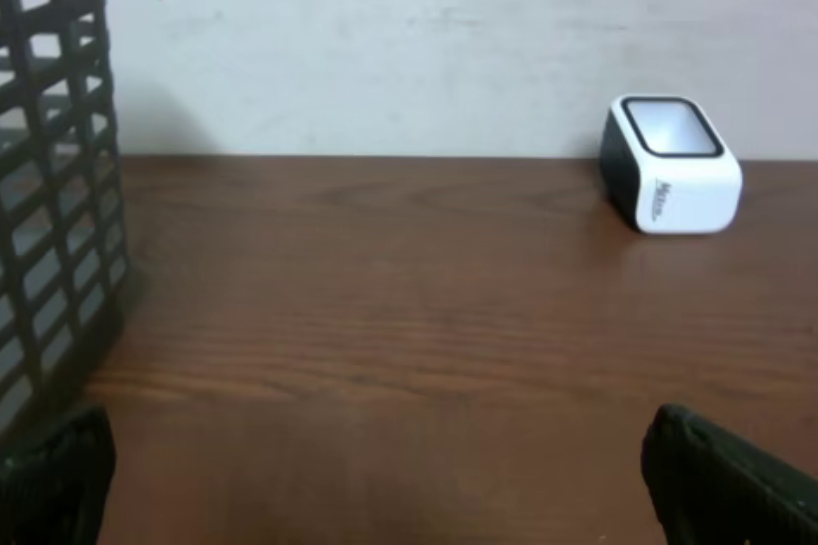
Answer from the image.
Edge to edge, the scanner at pixel (668, 164) spans 11.5 centimetres.
In this image, the depth of the scanner at pixel (668, 164) is roughly 44.8 centimetres.
